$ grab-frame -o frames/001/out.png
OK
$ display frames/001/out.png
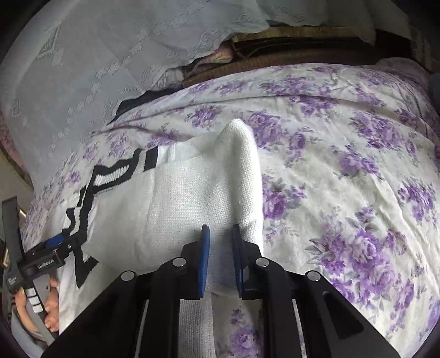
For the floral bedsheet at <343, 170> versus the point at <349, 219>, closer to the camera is the point at <349, 219>.
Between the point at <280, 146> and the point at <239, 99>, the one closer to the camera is the point at <280, 146>.
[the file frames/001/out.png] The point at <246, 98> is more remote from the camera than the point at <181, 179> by 5.4 cm.
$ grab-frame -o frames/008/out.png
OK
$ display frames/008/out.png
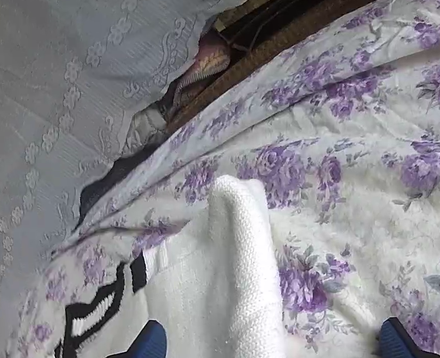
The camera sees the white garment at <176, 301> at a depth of 18.7 cm.
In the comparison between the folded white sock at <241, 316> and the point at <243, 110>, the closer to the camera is the folded white sock at <241, 316>.
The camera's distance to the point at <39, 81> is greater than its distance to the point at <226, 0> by 10.9 cm.
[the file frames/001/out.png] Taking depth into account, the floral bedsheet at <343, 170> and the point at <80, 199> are 40.2 cm apart.
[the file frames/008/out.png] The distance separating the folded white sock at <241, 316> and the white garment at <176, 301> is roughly 7.4 cm.
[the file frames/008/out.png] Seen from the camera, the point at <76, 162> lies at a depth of 63.7 cm.
